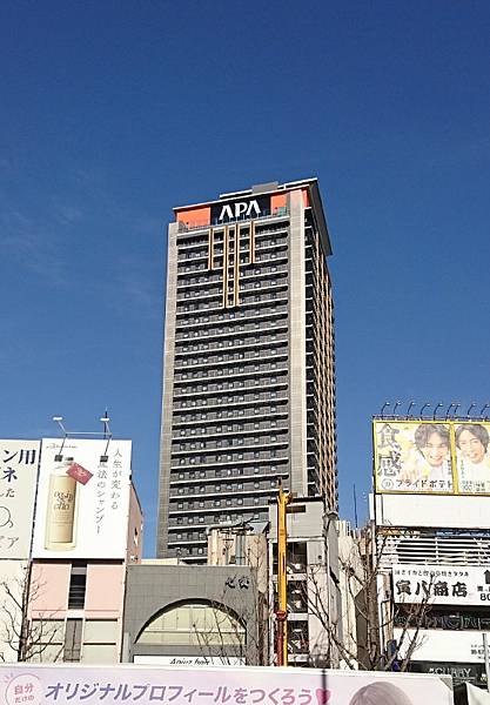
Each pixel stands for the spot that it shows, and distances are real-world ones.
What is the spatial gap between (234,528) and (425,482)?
1257 cm

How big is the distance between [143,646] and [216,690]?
3516 cm

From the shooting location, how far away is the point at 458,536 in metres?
53.7

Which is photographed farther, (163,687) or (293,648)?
(293,648)

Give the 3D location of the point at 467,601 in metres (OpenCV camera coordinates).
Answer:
(12.22, 13.68, 49.81)

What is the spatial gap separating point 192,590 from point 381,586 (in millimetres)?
11678

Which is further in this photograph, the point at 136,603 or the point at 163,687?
the point at 136,603

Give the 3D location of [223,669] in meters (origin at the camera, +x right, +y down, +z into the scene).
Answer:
(-0.26, 3.87, 11.06)

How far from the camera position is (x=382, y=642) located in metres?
45.8

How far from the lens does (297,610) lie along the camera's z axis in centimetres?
4638

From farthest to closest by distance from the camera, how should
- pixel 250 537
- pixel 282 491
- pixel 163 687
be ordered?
pixel 250 537 → pixel 282 491 → pixel 163 687

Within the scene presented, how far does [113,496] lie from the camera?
46.2 metres

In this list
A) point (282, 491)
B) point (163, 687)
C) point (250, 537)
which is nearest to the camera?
point (163, 687)

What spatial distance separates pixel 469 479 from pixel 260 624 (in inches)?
744

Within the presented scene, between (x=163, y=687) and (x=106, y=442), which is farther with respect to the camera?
(x=106, y=442)

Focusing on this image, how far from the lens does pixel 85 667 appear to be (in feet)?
37.2

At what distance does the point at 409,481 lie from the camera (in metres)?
53.5

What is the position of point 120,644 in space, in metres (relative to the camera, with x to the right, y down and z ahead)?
(-6.11, 14.33, 44.41)

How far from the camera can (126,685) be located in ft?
36.8

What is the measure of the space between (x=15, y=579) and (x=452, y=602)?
23.5 metres

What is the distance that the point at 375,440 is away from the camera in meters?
54.8

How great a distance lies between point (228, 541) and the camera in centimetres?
5456

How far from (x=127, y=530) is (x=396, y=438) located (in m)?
17.8
